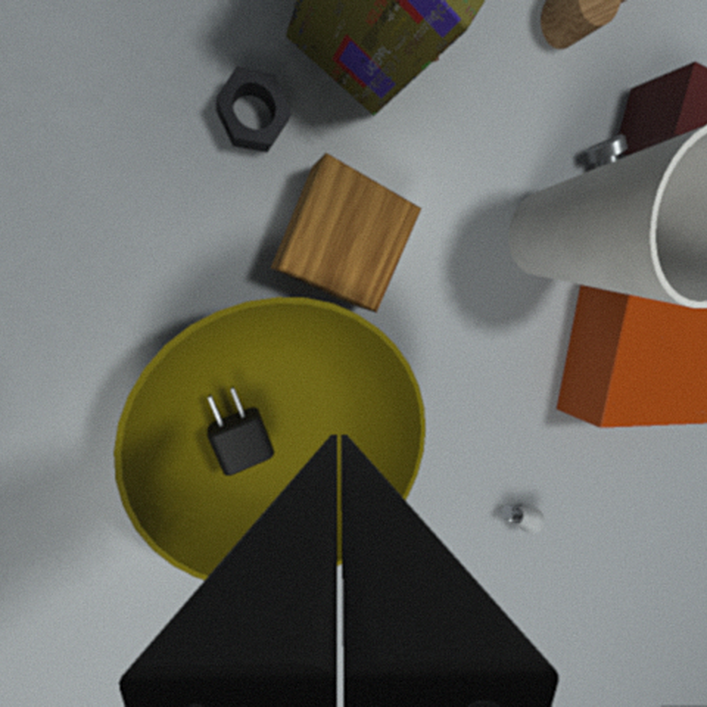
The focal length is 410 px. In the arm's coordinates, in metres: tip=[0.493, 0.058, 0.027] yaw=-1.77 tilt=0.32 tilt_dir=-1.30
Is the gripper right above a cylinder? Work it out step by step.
Cylinder: at (575, 19)
Going straight down, the gripper lands at: (279, 355)
Offset right in the image ≈ 0.177 m
Offset up in the image ≈ 0.191 m
Image right, in the arm's axes = (cos(yaw), sin(yaw)) = (cos(-1.77), sin(-1.77)) = (-0.198, -0.980)
Image up, in the arm's axes = (-sin(yaw), cos(yaw)) = (0.980, -0.198)
Move = offset right × image right + offset up × image up = 0.177 × (-0.198, -0.980) + 0.191 × (0.980, -0.198) = (0.152, -0.211) m
Target = tip + move = (0.493, 0.058) + (0.152, -0.211) = (0.645, -0.153) m
Length of the move = √(0.152² + (-0.211)²) = 0.260 m
Lined up (within 0.02 m)? 0.260 ≥ 0.02, so no
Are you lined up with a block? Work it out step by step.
Block: at (346, 234)
Going straight down, the gripper lands at: (279, 355)
Offset right in the image ≈ 0.034 m
Offset up in the image ≈ 0.068 m
Image right, in the arm's axes = (cos(yaw), sin(yaw)) = (cos(-1.77), sin(-1.77)) = (-0.198, -0.980)
Image up, in the arm's axes = (-sin(yaw), cos(yaw)) = (0.980, -0.198)
Move = offset right × image right + offset up × image up = 0.034 × (-0.198, -0.980) + 0.068 × (0.980, -0.198) = (0.060, -0.047) m
Target = tip + move = (0.493, 0.058) + (0.060, -0.047) = (0.553, 0.011) m
Length of the move = √(0.060² + (-0.047)²) = 0.076 m
Lined up (within 0.02 m)? 0.076 ≥ 0.02, so no
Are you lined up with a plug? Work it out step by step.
Plug: at (239, 438)
Going straight down, the gripper lands at: (279, 355)
Offset right in the image ≈ -0.026 m
Offset up in the image ≈ -0.041 m
Image right, in the arm's axes = (cos(yaw), sin(yaw)) = (cos(-1.77), sin(-1.77)) = (-0.198, -0.980)
Image up, in the arm's axes = (-sin(yaw), cos(yaw)) = (0.980, -0.198)
Move = offset right × image right + offset up × image up = -0.026 × (-0.198, -0.980) + (-0.041) × (0.980, -0.198) = (-0.035, 0.034) m
Target = tip + move = (0.493, 0.058) + (-0.035, 0.034) = (0.458, 0.092) m
Length of the move = √((-0.035)² + 0.034²) = 0.049 m
Lined up (within 0.02 m)? 0.049 ≥ 0.02, so no
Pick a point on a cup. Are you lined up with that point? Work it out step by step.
Cup: at (693, 224)
Going straight down, the gripper lands at: (279, 355)
Offset right in the image ≈ 0.224 m
Offset up in the image ≈ 0.074 m
Image right, in the arm's axes = (cos(yaw), sin(yaw)) = (cos(-1.77), sin(-1.77)) = (-0.198, -0.980)
Image up, in the arm's axes = (-sin(yaw), cos(yaw)) = (0.980, -0.198)
Move = offset right × image right + offset up × image up = 0.224 × (-0.198, -0.980) + 0.074 × (0.980, -0.198) = (0.028, -0.234) m
Target = tip + move = (0.493, 0.058) + (0.028, -0.234) = (0.521, -0.176) m
Length of the move = √(0.028² + (-0.234)²) = 0.236 m
Lined up (within 0.02 m)? 0.236 ≥ 0.02, so no
